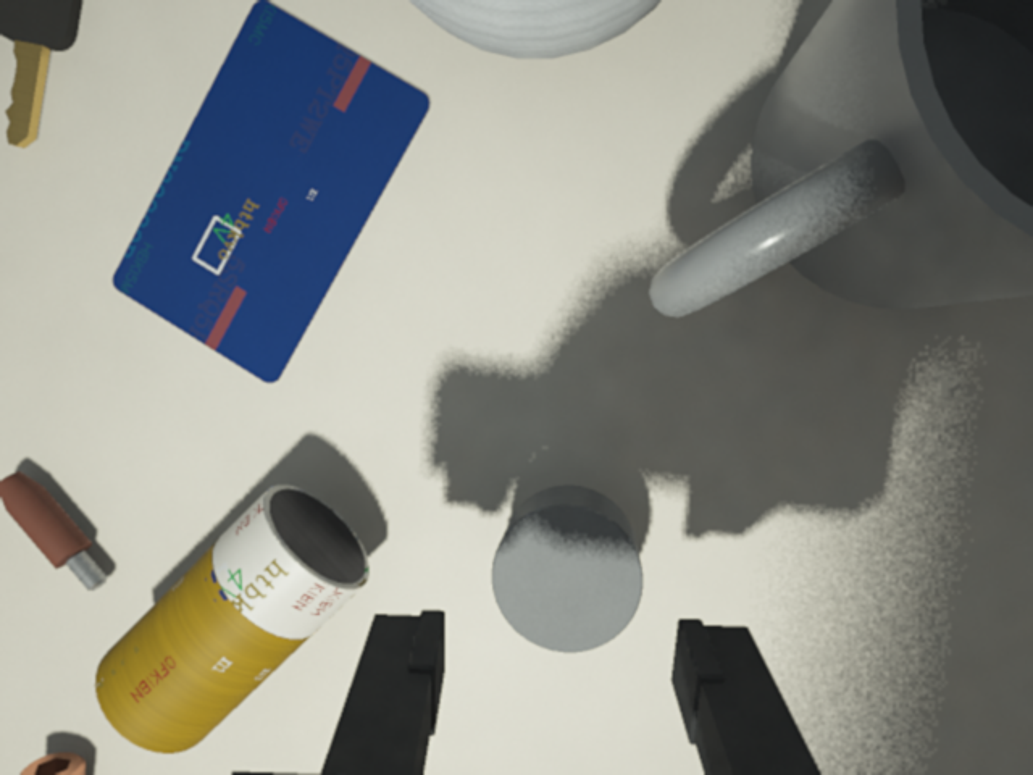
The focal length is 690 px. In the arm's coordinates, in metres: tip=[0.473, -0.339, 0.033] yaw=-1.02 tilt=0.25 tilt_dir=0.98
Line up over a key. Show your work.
Key: pixel (33, 55)
Where the gripper would land: (563, 605)
Offset right in the image ≈ -0.147 m
Offset up in the image ≈ 0.130 m
Image right, in the arm's axes = (cos(yaw), sin(yaw)) = (cos(-1.02), sin(-1.02)) = (0.523, -0.852)
Image up, in the arm's axes = (-sin(yaw), cos(yaw)) = (0.852, 0.523)
Move = offset right × image right + offset up × image up = -0.147 × (0.523, -0.852) + 0.130 × (0.852, 0.523) = (0.034, 0.193) m
New position = tip + move = (0.473, -0.339) + (0.034, 0.193) = (0.507, -0.146) m
Distance to move = √(0.034² + 0.193²) = 0.196 m
Lined up to begin with (within 0.02 m)? 0.196 ≥ 0.02, so no
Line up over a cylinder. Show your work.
Cylinder: pixel (568, 570)
Where the gripper would land: (563, 605)
Offset right in the image ≈ 0.002 m
Offset up in the image ≈ 0.008 m
Image right, in the arm's axes = (cos(yaw), sin(yaw)) = (cos(-1.02), sin(-1.02)) = (0.523, -0.852)
Image up, in the arm's axes = (-sin(yaw), cos(yaw)) = (0.852, 0.523)
Move = offset right × image right + offset up × image up = 0.002 × (0.523, -0.852) + 0.008 × (0.852, 0.523) = (0.008, 0.002) m
New position = tip + move = (0.473, -0.339) + (0.008, 0.002) = (0.481, -0.337) m
Distance to move = √(0.008² + 0.002²) = 0.008 m
Lined up to begin with (within 0.02 m)? 0.008 < 0.02, so yes
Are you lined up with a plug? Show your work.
Plug: pixel (50, 528)
Where the gripper would land: (563, 605)
Offset right in the image ≈ -0.137 m
Offset up in the image ≈ 0.006 m
Image right, in the arm's axes = (cos(yaw), sin(yaw)) = (cos(-1.02), sin(-1.02)) = (0.523, -0.852)
Image up, in the arm's axes = (-sin(yaw), cos(yaw)) = (0.852, 0.523)
Move = offset right × image right + offset up × image up = -0.137 × (0.523, -0.852) + 0.006 × (0.852, 0.523) = (-0.067, 0.120) m
New position = tip + move = (0.473, -0.339) + (-0.067, 0.120) = (0.406, -0.219) m
Distance to move = √((-0.067)² + 0.120²) = 0.137 m
Lined up (within 0.02 m)? 0.137 ≥ 0.02, so no
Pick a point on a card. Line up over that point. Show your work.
Card: pixel (270, 191)
Where the gripper would land: (563, 605)
Offset right in the image ≈ -0.081 m
Offset up in the image ≈ 0.097 m
Image right, in the arm's axes = (cos(yaw), sin(yaw)) = (cos(-1.02), sin(-1.02)) = (0.523, -0.852)
Image up, in the arm's axes = (-sin(yaw), cos(yaw)) = (0.852, 0.523)
Move = offset right × image right + offset up × image up = -0.081 × (0.523, -0.852) + 0.097 × (0.852, 0.523) = (0.040, 0.120) m
New position = tip + move = (0.473, -0.339) + (0.040, 0.120) = (0.513, -0.219) m
Distance to move = √(0.040² + 0.120²) = 0.126 m
Lined up to begin with (within 0.02 m)? 0.126 ≥ 0.02, so no
